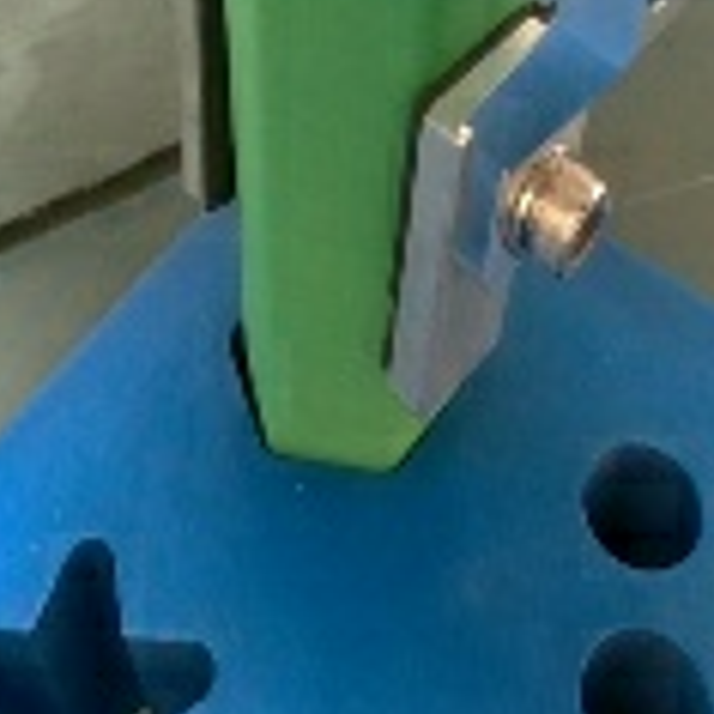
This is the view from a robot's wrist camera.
[INFO] viewer distance to the spot at (21, 269) (cm): 25.7
[INFO] closer one (the spot at (602, 602), the spot at (323, 9)): spot at (323, 9)
[INFO] the spot at (698, 275) camera depth (cm): 24.9
[INFO] distance the spot at (311, 710) to the spot at (196, 33) (cm): 7.7
[INFO] viewer distance to the spot at (323, 99) (cm): 11.7
[INFO] distance between the spot at (21, 269) and the spot at (602, 602) (cm): 17.5
